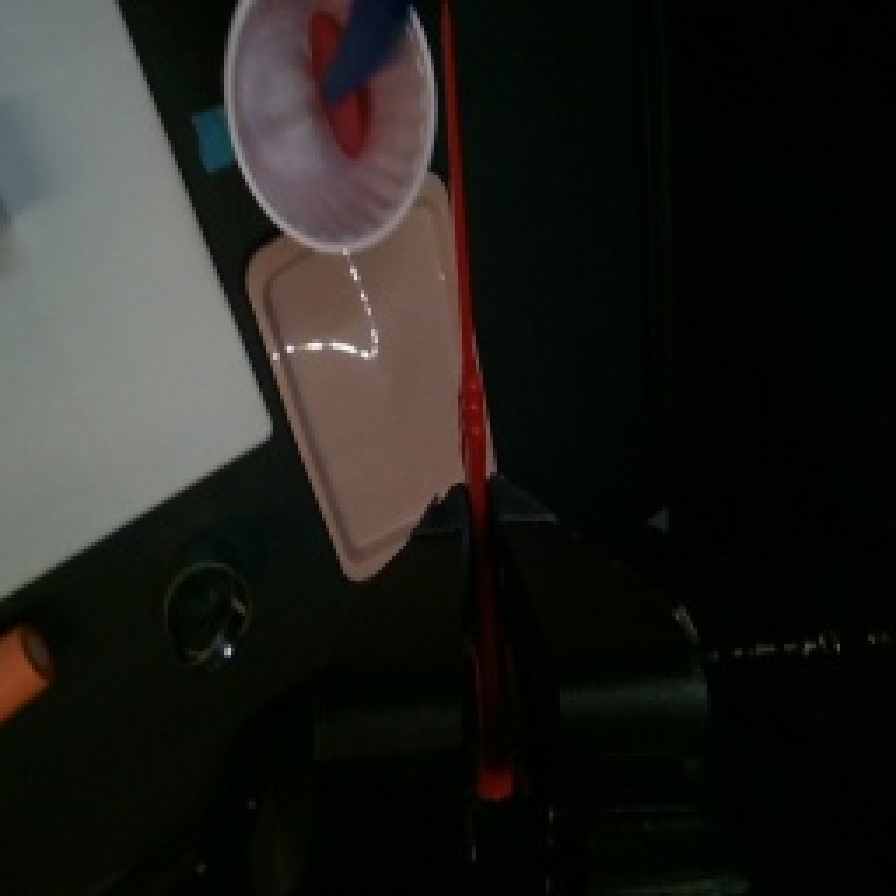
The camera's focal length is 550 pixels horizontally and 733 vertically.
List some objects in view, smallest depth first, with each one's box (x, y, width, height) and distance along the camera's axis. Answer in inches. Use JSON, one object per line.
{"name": "white plastic cup", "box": [224, 0, 214, 252], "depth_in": 11.7}
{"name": "blue tape piece", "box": [192, 105, 42, 70], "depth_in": 12.7}
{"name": "orange cylinder", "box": [0, 626, 52, 98], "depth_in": 13.3}
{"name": "white board", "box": [0, 0, 270, 598], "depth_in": 13.4}
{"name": "pink plastic tray", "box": [248, 175, 218, 406], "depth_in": 16.2}

